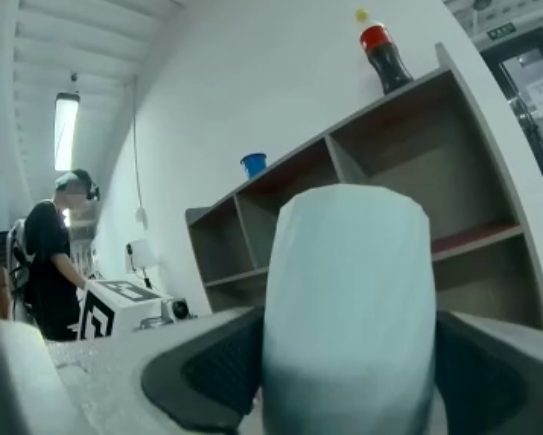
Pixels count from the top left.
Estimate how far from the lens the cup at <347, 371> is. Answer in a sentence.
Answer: It's 5.0 cm away.
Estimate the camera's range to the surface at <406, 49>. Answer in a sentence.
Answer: It's roughly 37.1 cm from the lens.
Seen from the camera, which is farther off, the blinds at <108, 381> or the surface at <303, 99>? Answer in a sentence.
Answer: I can't see the blinds here.
